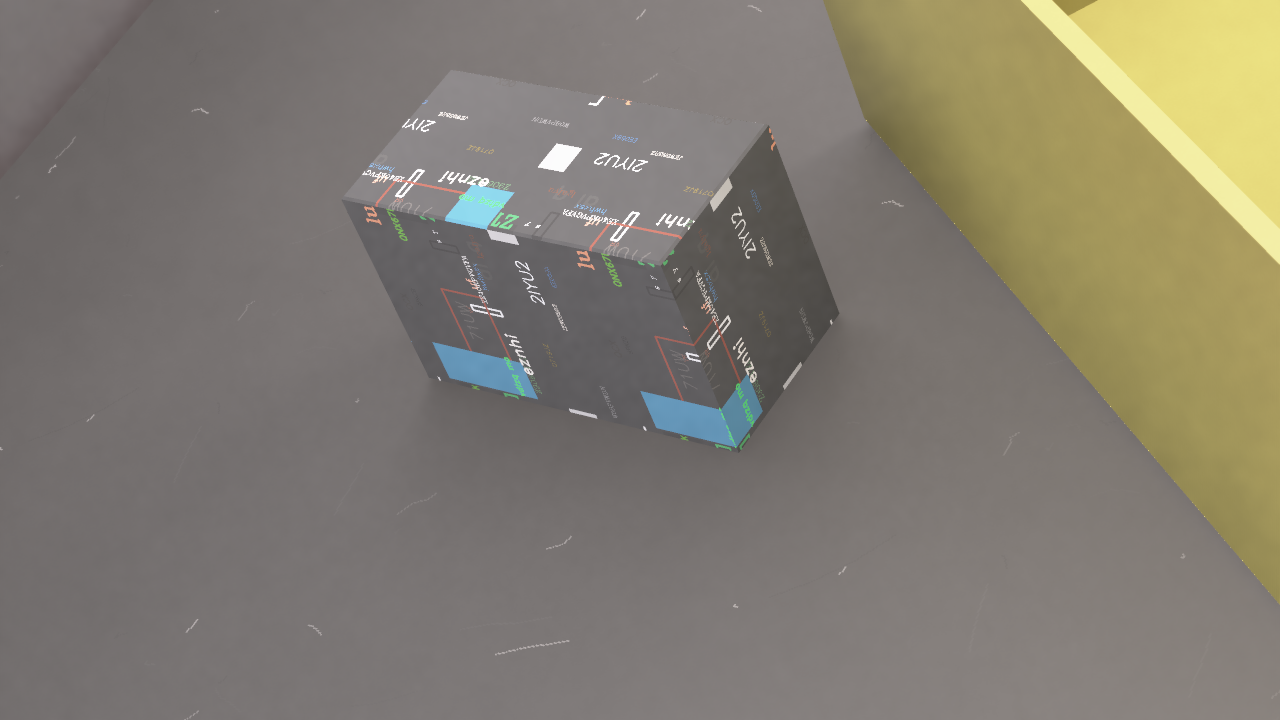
> what depth is the spot at column 995, row 198 at
A. 0.59 m
B. 0.99 m
B. 0.99 m
> I want to know how far the box at pixel column 596, row 255 is from the camera.
A. 0.98 m
B. 2.25 m
C. 3.40 m
D. 1.49 m
A. 0.98 m
> Give me the direct distance from the box at pixel column 596, row 255 to the spot at column 882, row 455.
A. 0.10 m
B. 0.16 m
C. 0.41 m
D. 0.26 m
A. 0.10 m
> Is the spot at column 944, row 279 less than 0.63 m away from where the picture was taken?
A. No
B. Yes
A. No
> Looking at this photo, what's the depth of the spot at column 564, row 279?
A. 0.56 m
B. 1.78 m
C. 0.32 m
D. 1.00 m
D. 1.00 m
> What is the Euclidean distance between the spot at column 680, row 350 and the spot at column 1130, row 49?
A. 0.09 m
B. 0.20 m
C. 0.43 m
B. 0.20 m
> What depth does the camera see the spot at column 882, row 455 at?
A. 1.00 m
B. 1.50 m
A. 1.00 m
